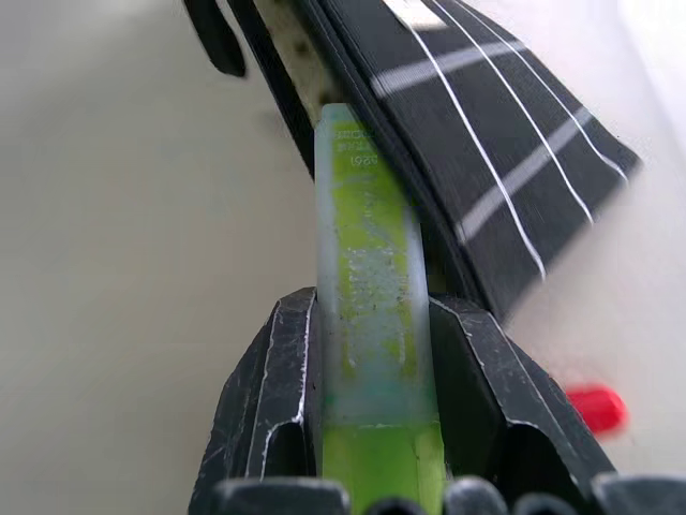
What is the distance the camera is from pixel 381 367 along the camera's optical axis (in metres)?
0.084

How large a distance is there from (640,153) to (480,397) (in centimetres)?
16.2

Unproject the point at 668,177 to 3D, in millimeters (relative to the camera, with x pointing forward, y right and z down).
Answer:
(165, 130, -31)

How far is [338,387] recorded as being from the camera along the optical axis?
0.274 ft

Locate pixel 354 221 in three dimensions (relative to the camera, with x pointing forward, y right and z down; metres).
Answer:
(0.094, 0.004, -0.008)

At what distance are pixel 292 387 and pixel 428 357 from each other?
3.5cm

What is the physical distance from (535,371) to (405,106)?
66 millimetres

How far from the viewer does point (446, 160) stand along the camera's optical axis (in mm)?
102

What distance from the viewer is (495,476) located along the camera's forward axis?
0.061m

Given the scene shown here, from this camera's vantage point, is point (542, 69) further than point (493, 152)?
Yes

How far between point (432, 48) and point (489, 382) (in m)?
0.107

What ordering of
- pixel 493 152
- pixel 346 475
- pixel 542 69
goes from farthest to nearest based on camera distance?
pixel 542 69 → pixel 493 152 → pixel 346 475

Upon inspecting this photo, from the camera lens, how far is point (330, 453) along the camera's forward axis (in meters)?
0.081

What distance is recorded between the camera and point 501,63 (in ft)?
0.514

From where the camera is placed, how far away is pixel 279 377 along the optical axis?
64 millimetres

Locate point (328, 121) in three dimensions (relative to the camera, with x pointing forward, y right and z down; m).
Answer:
(0.102, -0.002, -0.033)

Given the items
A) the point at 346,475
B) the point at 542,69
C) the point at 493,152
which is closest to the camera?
the point at 346,475

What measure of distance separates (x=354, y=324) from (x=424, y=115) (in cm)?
5.4

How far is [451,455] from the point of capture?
75 millimetres

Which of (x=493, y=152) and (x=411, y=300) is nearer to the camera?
(x=411, y=300)

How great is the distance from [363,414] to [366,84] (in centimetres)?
7.3

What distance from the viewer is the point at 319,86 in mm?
109

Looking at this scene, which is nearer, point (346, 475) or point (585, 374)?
point (346, 475)
